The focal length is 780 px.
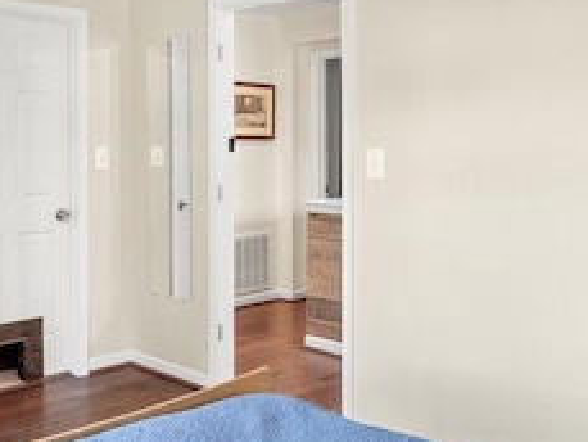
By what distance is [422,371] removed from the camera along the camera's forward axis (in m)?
3.22

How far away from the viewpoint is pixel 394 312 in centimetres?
331

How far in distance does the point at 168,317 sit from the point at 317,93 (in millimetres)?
2748

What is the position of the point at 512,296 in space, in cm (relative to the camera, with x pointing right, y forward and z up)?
(79, 295, -28)

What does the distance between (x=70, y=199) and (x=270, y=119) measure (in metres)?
2.53

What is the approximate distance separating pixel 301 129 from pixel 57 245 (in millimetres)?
2831

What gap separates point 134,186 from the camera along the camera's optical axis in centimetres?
460

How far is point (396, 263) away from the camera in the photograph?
10.8ft

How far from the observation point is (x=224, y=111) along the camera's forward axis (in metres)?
4.14

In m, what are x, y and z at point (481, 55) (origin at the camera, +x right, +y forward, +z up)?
(0.69, 3.02, 0.62)

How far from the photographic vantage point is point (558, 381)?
2.84m

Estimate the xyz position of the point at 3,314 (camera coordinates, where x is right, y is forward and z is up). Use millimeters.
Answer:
(-1597, 4122, -513)

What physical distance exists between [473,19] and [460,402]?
147 centimetres

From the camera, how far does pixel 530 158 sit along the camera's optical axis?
2.90m

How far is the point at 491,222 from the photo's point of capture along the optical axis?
118 inches

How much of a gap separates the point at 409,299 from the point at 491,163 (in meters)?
0.66

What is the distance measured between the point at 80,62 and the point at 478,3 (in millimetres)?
2298

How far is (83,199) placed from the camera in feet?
14.2
